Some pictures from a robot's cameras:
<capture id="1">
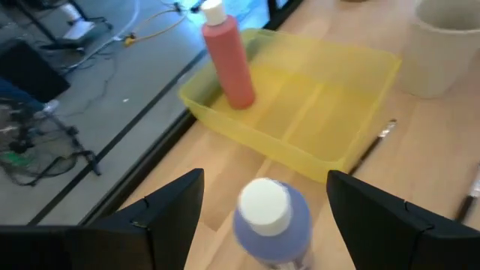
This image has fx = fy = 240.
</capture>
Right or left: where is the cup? right
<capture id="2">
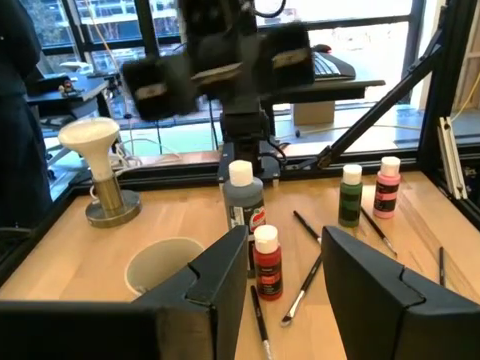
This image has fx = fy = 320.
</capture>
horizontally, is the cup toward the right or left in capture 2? left
